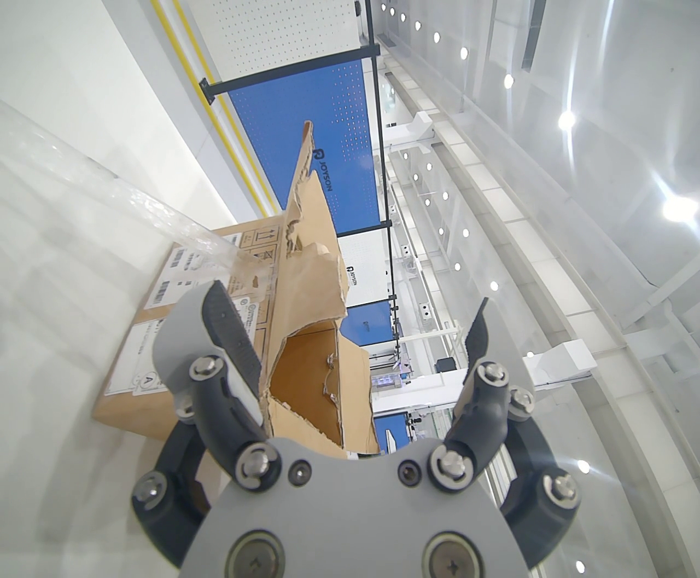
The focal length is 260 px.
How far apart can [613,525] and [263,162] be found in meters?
6.983

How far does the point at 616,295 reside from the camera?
426.7 cm

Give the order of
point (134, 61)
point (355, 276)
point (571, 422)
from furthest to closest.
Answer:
point (571, 422), point (355, 276), point (134, 61)

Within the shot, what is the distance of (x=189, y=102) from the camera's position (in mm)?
1473

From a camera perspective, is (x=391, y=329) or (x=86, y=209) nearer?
(x=86, y=209)

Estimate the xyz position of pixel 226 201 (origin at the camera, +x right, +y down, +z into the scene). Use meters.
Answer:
(-0.876, -0.597, 1.736)

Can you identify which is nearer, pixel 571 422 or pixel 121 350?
pixel 121 350

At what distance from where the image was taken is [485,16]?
5520mm

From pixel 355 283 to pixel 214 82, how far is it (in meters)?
2.517

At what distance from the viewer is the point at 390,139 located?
24.481 ft

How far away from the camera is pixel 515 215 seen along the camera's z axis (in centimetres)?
572.0

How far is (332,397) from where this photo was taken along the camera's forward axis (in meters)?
0.484

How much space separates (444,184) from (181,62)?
7.243m

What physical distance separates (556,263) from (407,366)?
4016 mm

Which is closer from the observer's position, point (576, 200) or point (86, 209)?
point (86, 209)

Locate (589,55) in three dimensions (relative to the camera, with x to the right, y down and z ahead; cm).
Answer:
(372.0, -374.5, 365.1)

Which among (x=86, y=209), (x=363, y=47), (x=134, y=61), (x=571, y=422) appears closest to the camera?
(x=86, y=209)

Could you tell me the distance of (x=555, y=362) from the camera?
13.759 ft

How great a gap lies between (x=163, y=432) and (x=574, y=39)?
22.199 feet

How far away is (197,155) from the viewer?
4.867 feet

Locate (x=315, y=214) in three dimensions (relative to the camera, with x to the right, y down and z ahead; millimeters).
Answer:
(-68, -124, 435)

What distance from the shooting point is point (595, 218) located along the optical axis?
441.9 cm

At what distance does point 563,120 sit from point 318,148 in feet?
17.400
